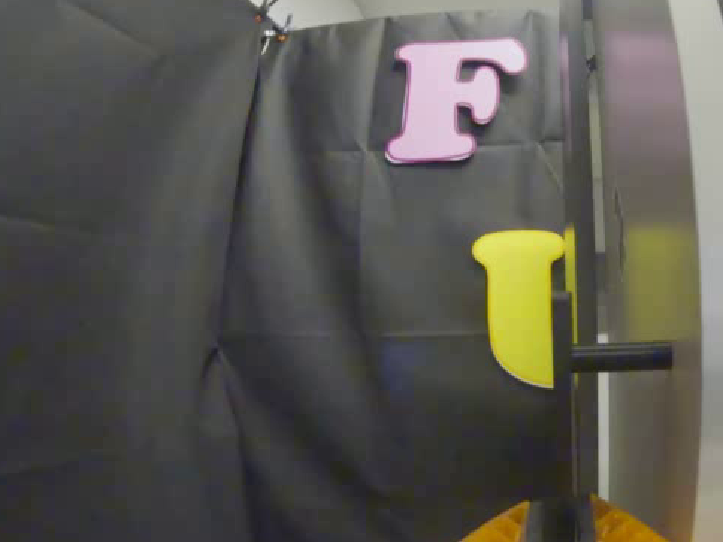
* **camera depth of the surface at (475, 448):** 790 millimetres.
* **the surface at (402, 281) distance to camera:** 870 millimetres.
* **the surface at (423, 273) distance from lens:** 859 millimetres.
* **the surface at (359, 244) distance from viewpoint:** 907 millimetres.
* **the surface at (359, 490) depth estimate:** 858 millimetres.
